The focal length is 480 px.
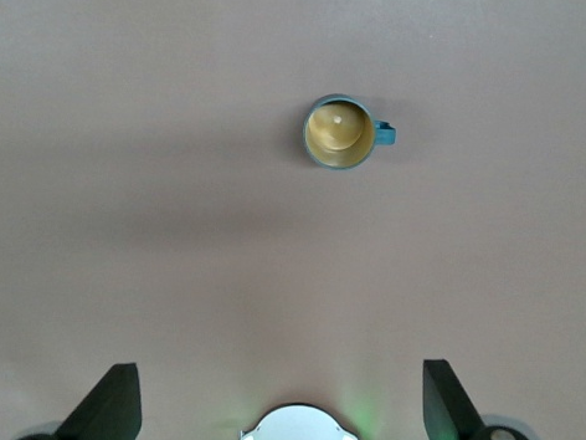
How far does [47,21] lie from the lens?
59.3 cm

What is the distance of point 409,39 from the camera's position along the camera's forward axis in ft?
1.88

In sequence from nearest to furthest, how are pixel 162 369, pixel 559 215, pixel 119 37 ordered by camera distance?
pixel 119 37, pixel 559 215, pixel 162 369

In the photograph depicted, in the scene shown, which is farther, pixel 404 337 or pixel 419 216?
pixel 404 337

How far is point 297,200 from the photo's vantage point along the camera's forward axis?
2.139ft

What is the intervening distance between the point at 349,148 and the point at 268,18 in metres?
0.19

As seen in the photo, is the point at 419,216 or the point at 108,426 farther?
the point at 419,216

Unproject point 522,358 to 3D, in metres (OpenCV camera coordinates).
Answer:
(0.343, 0.207, 0.713)

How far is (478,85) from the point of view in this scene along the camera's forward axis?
22.99 inches

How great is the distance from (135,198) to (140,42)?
0.20 metres

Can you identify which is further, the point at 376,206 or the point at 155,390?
the point at 155,390

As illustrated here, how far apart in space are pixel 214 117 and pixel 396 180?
0.831 ft

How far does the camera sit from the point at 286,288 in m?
0.70

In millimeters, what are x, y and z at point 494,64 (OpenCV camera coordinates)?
(250, -193, 574)

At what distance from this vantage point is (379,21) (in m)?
0.57

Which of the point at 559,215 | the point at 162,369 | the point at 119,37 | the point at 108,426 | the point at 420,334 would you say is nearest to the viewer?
the point at 108,426

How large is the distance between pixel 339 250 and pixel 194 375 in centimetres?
30.5

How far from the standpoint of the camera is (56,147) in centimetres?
64.6

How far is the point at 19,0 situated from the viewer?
0.59 meters

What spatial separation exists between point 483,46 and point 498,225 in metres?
0.24

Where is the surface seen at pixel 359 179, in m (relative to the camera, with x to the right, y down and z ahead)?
(0.089, -0.054, 0.636)

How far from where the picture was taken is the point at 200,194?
65.7 cm

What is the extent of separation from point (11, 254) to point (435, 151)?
611mm
